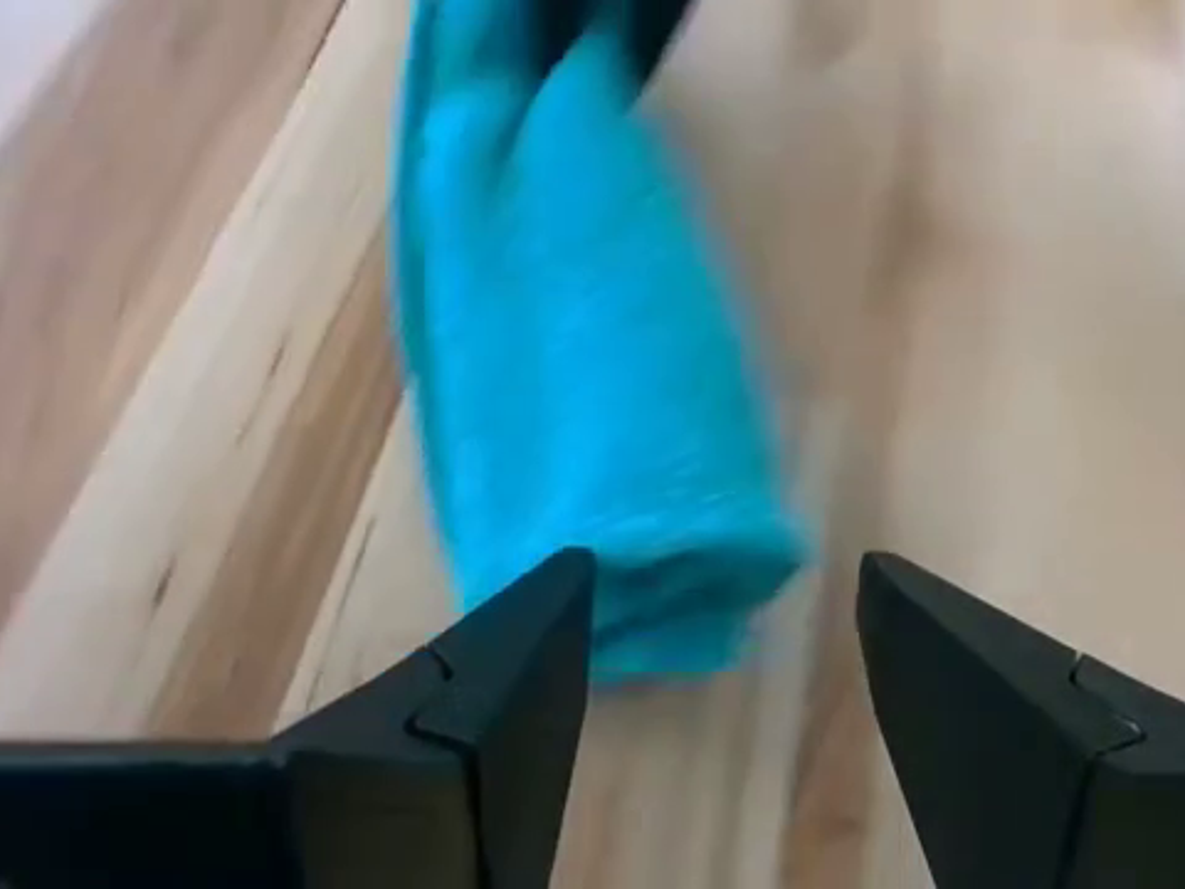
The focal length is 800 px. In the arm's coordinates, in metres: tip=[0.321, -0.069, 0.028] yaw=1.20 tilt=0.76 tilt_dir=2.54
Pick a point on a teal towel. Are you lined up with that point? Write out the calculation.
Teal towel: pixel (571, 324)
Going straight down, the gripper lands at: (705, 617)
Gap right in the image: about -0.024 m
Gap up in the image: about 0.048 m
Image right, in the arm's axes = (cos(yaw), sin(yaw)) = (cos(1.20), sin(1.20)) = (0.362, 0.932)
Image up, in the arm's axes = (-sin(yaw), cos(yaw)) = (-0.932, 0.362)
Move = gap right * image right + gap up * image up = -0.024 * (0.362, 0.932) + 0.048 * (-0.932, 0.362) = (-0.053, -0.005) m
New position = tip + move = (0.321, -0.069) + (-0.053, -0.005) = (0.268, -0.074) m
Distance to move = sqrt((-0.053)^2 + (-0.005)^2) = 0.053 m
Lined up (within 0.02 m)? 0.053 >= 0.02, so no
